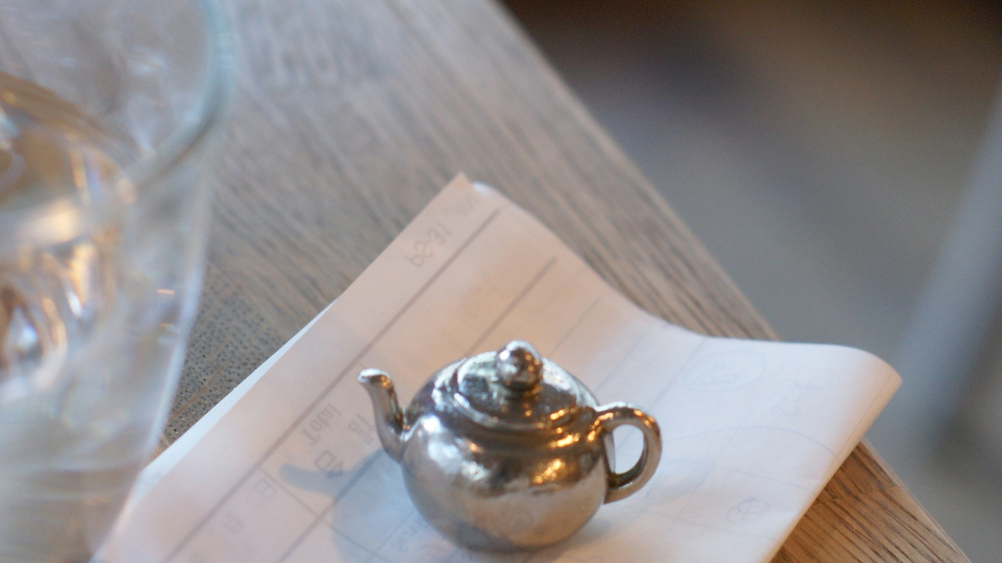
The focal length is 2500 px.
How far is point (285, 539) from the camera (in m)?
0.324
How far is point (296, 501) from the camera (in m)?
0.328
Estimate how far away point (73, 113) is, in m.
0.327
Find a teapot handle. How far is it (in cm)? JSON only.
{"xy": [646, 455], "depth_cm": 32.4}
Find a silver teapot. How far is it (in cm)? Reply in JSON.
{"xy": [507, 447], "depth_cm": 31.8}
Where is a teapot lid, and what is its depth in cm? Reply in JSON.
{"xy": [517, 389], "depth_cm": 32.2}
